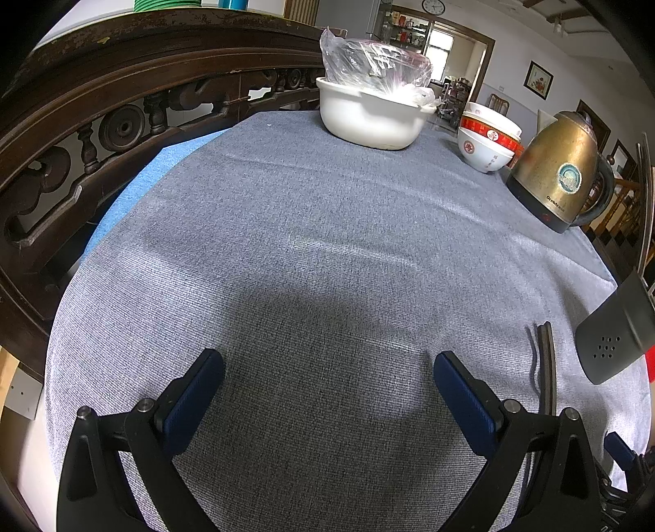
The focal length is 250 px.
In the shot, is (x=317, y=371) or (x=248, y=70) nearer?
(x=317, y=371)

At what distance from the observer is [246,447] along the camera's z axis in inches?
3.54

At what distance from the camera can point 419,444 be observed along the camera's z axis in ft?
0.324

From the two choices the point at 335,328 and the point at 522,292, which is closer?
the point at 335,328

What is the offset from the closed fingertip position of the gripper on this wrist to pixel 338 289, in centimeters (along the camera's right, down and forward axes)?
(0.7, -2.9, 2.1)

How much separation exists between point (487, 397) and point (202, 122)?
1.408 ft

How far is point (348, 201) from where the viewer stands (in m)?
0.214

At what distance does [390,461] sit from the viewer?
0.093 m

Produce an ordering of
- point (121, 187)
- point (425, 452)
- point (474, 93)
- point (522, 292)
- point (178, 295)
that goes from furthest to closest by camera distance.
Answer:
point (474, 93)
point (121, 187)
point (522, 292)
point (178, 295)
point (425, 452)

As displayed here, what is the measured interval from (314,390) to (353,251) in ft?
0.324

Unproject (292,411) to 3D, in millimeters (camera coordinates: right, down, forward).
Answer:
(-16, 60, 104)

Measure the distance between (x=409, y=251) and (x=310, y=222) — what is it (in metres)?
0.079

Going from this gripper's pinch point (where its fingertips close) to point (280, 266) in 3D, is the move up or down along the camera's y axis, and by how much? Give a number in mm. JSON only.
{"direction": "up", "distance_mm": 43}

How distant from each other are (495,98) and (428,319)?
4.702 meters

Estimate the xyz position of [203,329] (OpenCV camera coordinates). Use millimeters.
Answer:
(-66, 26, 121)

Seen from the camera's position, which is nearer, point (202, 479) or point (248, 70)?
point (202, 479)

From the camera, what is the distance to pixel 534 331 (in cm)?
15.3

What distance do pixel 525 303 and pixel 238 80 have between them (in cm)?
48.9

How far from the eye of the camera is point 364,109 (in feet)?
0.858

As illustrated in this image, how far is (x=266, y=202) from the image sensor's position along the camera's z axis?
0.196 m

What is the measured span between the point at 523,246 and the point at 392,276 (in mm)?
205

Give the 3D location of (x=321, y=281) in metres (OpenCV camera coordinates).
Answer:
(-0.003, 0.001, 0.153)

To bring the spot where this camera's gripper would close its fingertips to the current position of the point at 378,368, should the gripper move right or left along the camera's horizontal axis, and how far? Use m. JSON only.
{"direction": "right", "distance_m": 0.027}

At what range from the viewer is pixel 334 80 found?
10.10 inches

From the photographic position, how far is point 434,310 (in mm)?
152

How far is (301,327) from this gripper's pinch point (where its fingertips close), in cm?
1.6

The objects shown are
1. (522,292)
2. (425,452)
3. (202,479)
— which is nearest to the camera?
(202,479)
